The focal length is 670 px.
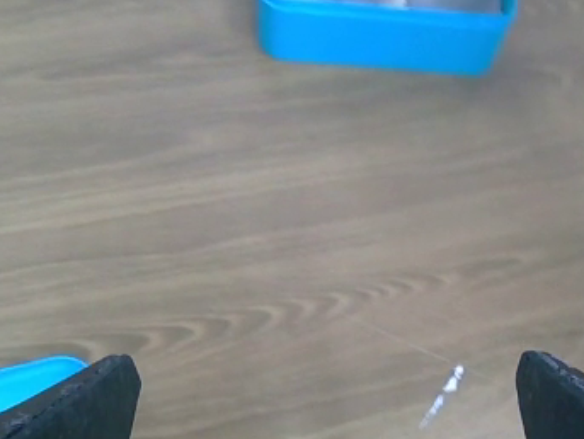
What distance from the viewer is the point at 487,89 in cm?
51.7

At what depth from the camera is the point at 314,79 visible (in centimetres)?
51.2

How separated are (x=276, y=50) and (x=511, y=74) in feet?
0.60

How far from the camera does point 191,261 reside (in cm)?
44.1

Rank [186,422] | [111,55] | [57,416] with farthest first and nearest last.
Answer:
[111,55] > [186,422] > [57,416]

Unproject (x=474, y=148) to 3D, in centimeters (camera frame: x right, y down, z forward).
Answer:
(13.5, -5.2, 49.2)

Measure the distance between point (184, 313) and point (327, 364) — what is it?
9.7 centimetres

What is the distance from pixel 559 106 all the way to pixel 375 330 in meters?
0.24

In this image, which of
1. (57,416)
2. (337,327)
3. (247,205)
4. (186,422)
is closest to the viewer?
(57,416)

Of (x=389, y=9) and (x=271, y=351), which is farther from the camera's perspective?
(x=389, y=9)

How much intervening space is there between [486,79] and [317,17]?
14.4 cm

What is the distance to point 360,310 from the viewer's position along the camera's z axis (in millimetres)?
431

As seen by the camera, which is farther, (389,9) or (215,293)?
(389,9)

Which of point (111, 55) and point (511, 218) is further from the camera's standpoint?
point (111, 55)

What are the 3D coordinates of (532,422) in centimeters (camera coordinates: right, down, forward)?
(5.1, 4.3, 13.4)

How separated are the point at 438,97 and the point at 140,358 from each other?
0.29m

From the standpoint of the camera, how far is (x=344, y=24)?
18.91 inches

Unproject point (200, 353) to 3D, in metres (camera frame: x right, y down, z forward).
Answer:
(-0.057, 0.084, 0.414)

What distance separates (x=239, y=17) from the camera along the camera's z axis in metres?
0.54

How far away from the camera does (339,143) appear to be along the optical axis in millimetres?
488

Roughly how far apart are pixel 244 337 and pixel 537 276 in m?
0.20

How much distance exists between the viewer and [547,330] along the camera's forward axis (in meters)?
0.43

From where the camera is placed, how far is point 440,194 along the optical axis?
473mm
